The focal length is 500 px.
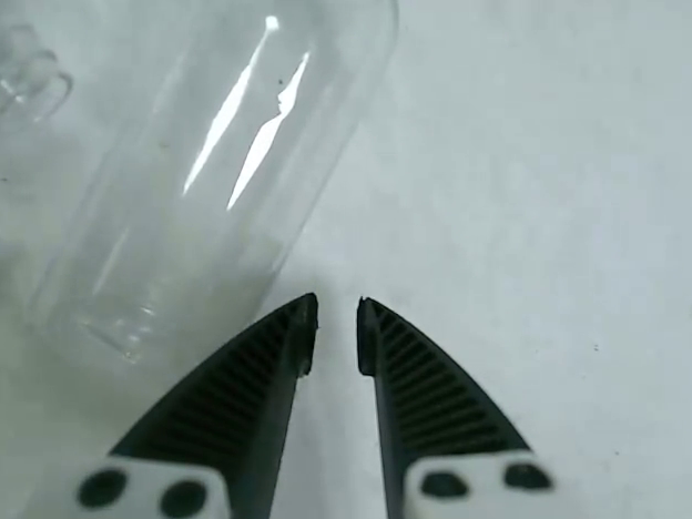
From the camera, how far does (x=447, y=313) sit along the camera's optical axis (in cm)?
14.8

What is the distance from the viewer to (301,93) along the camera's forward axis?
0.138 metres

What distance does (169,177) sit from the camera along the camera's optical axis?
13.5 cm

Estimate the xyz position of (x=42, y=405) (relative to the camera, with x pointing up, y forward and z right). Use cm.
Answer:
(-3.9, 13.6, -8.1)

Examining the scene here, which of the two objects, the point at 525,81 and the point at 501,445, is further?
the point at 525,81

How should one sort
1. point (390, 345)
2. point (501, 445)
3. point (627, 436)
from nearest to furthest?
point (501, 445) < point (390, 345) < point (627, 436)

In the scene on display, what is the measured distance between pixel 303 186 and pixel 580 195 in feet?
0.275

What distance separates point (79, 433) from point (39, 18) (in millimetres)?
109

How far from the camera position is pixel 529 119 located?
0.482ft

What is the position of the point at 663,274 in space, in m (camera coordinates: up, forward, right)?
(-0.005, 0.156, 0.100)

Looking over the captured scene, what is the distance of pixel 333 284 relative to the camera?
143 mm

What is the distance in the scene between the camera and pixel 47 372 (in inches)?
5.33

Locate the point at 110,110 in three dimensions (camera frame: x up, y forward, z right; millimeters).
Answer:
(39, 132, -61)

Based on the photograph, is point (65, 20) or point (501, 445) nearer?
point (501, 445)

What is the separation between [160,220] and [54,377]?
51mm

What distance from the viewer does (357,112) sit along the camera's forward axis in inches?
5.54

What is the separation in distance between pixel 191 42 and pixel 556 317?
0.131 meters

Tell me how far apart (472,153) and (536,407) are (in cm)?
8.0

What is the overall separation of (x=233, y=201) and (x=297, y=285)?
1.15 inches

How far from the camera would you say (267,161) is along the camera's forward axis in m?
0.139

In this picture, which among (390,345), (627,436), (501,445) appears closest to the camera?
(501,445)

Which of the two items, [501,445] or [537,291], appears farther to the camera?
[537,291]

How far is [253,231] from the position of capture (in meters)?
0.140
